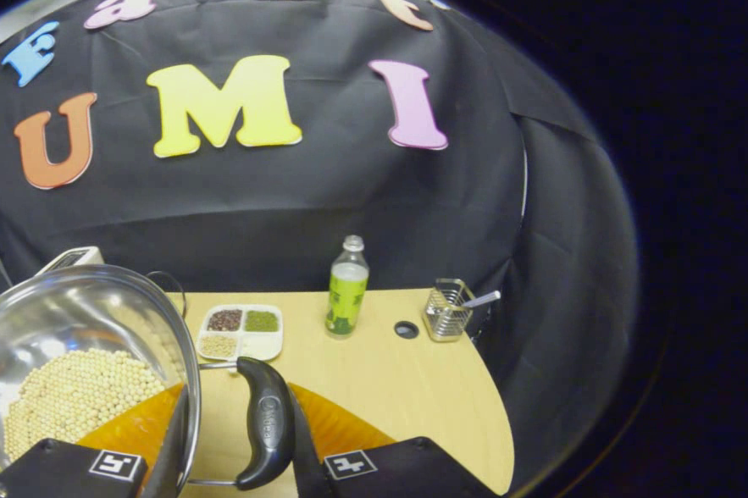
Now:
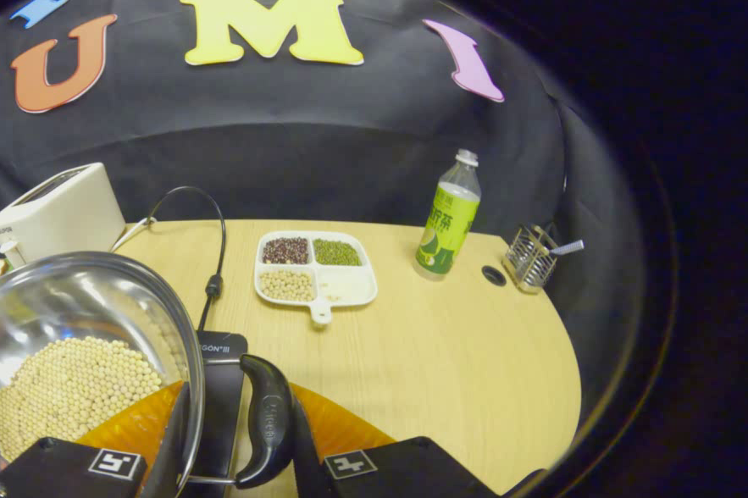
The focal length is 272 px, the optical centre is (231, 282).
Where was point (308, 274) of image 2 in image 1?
[235, 338]
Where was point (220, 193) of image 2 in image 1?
[185, 272]
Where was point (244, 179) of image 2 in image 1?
[206, 257]
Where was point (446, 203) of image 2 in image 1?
[334, 284]
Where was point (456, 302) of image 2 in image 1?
[353, 357]
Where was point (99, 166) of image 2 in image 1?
[96, 250]
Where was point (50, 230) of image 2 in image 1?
hidden
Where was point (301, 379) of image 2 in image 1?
[214, 407]
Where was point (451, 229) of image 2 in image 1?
[340, 303]
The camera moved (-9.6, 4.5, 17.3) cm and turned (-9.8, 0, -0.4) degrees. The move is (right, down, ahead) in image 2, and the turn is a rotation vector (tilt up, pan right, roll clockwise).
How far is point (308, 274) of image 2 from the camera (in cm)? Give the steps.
Same point in image 1: (235, 338)
Lens distortion: too large to triangulate
Estimated depth ≈ 34.6 cm
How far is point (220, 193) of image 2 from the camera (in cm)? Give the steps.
Same point in image 1: (185, 272)
Lens distortion: too large to triangulate
Estimated depth ≈ 57.3 cm
